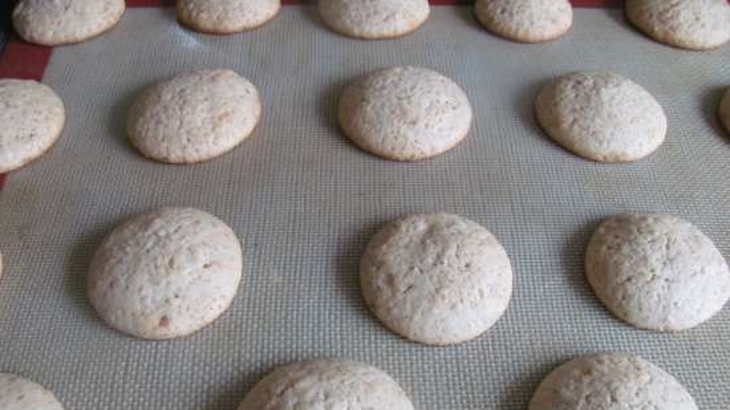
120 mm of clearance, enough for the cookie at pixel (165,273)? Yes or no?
yes
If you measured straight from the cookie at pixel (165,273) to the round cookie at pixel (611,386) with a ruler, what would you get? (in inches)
5.9 in
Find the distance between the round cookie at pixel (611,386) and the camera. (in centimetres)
30.4 cm
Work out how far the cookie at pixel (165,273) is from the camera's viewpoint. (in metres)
0.325 m
